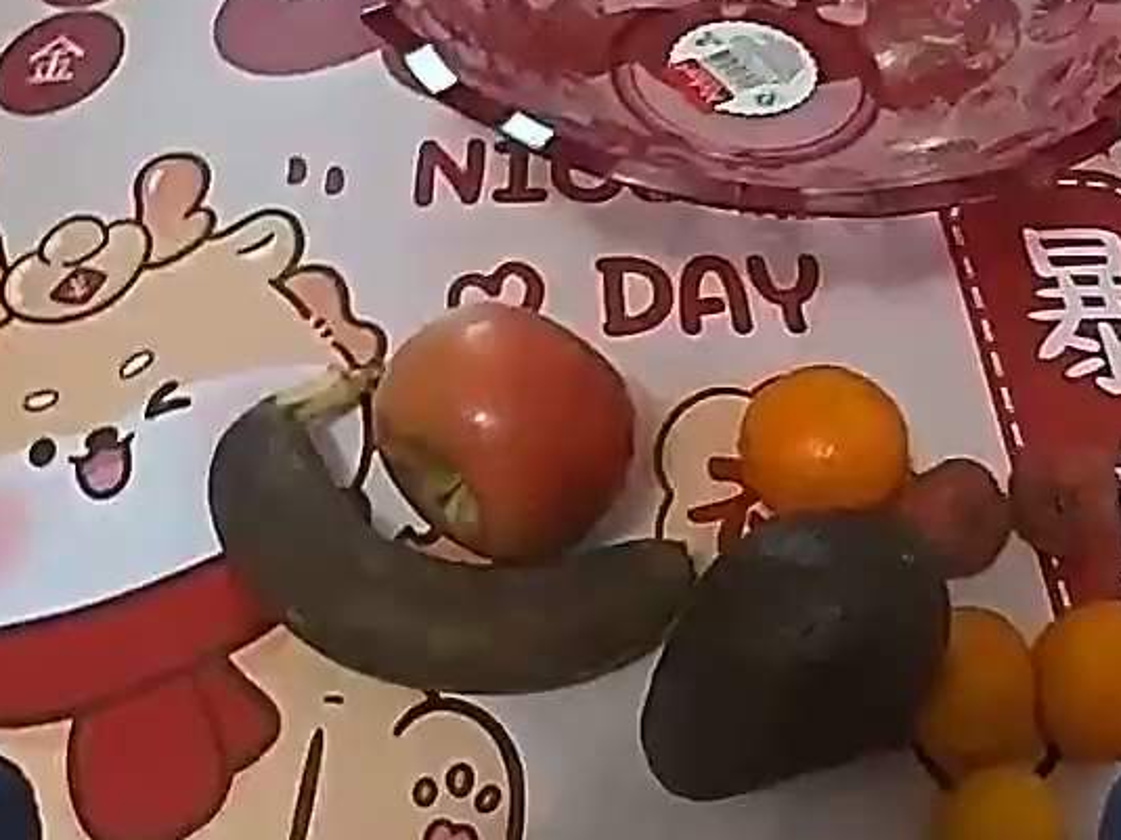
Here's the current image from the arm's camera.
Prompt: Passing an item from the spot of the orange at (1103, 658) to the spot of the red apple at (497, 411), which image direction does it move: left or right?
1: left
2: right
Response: 1: left

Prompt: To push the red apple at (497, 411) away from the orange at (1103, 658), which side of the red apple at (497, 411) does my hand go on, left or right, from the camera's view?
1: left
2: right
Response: 2: right

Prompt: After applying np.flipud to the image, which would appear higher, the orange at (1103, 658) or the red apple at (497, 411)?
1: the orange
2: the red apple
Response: 1: the orange

